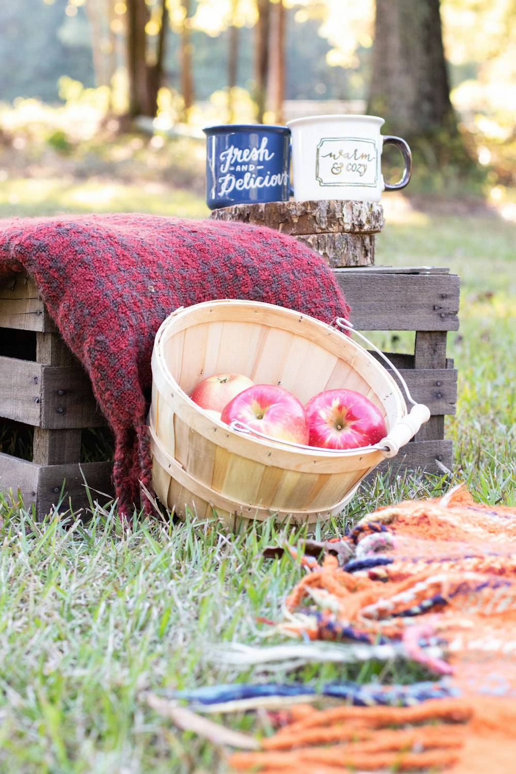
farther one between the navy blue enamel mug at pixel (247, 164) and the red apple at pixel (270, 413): The navy blue enamel mug.
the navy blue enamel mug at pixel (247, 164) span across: 0.3 ft.
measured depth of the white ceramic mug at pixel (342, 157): 4.3 ft.
